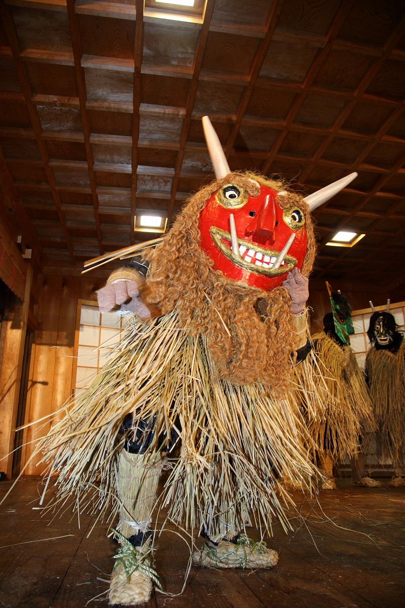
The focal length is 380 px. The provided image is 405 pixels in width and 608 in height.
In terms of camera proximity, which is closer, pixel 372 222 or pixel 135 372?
pixel 135 372

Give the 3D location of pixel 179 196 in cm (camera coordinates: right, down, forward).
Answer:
(-18, -84, 299)

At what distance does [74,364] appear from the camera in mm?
3221

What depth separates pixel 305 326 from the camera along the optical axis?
1.20 m

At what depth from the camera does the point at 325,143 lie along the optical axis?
2.46 meters

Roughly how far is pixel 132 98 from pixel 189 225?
143cm

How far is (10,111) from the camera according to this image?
2.19m

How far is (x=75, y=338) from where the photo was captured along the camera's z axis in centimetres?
313

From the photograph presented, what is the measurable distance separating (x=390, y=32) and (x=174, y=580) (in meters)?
2.30

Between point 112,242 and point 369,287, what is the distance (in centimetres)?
293

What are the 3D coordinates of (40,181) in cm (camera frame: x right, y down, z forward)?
(-120, -91, 282)

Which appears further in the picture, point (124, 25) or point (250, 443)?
point (124, 25)

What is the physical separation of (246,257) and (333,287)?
359 cm

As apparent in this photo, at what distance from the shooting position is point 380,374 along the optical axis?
2.58 metres

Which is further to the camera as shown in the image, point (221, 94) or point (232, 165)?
point (232, 165)

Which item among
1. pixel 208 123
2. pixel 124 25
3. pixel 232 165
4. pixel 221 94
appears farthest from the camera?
pixel 232 165

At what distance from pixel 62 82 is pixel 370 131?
185 centimetres

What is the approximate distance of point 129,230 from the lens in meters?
3.36

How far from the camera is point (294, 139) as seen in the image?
97.9 inches

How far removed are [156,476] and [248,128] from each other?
215 cm

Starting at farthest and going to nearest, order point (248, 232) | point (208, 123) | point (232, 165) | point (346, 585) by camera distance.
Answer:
point (232, 165)
point (208, 123)
point (248, 232)
point (346, 585)

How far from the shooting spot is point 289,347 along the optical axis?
43.8 inches

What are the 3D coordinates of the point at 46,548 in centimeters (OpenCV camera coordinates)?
(-47, 74, 114)
